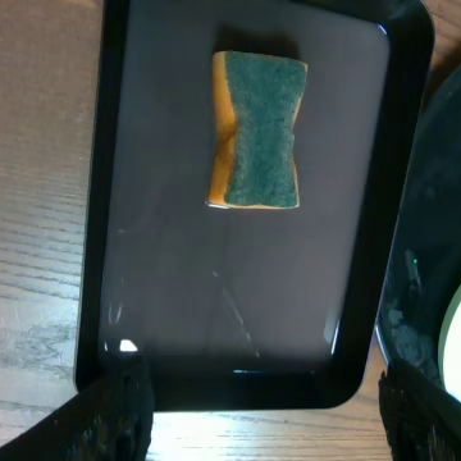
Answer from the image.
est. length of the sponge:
3.5 in.
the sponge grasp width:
1.9 in.
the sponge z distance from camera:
9.7 in.
